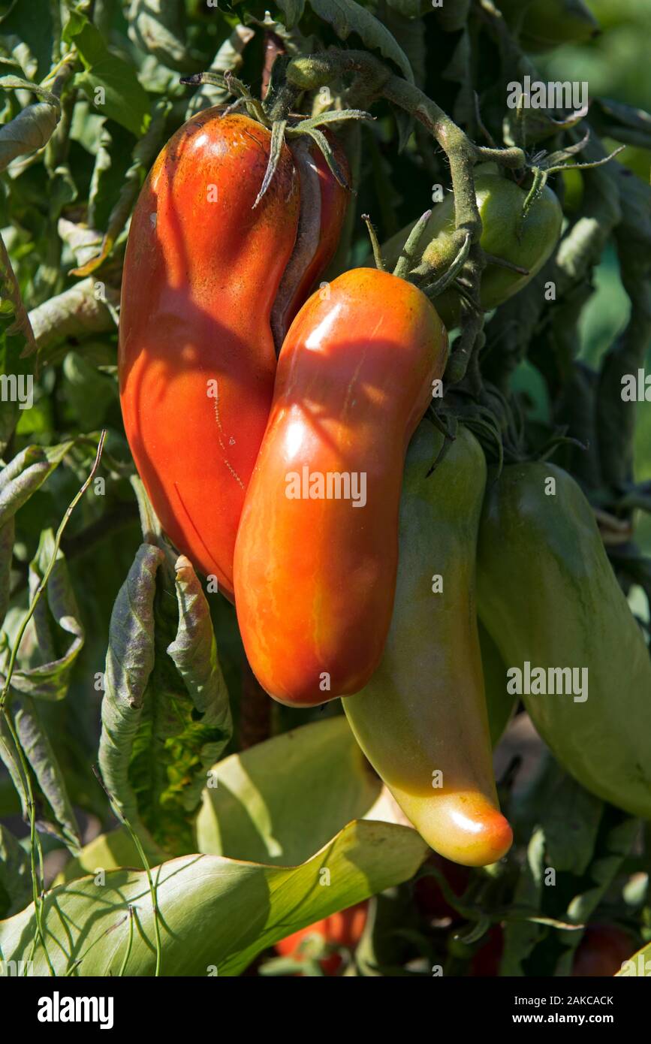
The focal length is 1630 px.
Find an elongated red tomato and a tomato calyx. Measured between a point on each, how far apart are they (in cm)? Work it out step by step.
Elongated red tomato: at (203, 326), depth ≈ 42.8 cm
Tomato calyx: at (281, 118), depth ≈ 44.2 cm
Offset in the image plane ≈ 6.1 cm
Depth offset = 44.2 - 42.8 = 1.4 cm
Straight-line distance = √(offset in the image plane² + depth offset²) = √(6.1² + 1.4²) = 6.3 cm
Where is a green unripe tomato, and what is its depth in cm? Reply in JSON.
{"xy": [495, 240], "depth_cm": 44.5}
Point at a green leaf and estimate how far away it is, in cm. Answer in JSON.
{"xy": [162, 701], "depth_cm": 47.1}
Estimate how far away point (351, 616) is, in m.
0.406
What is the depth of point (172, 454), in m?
0.432
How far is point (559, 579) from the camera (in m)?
0.469
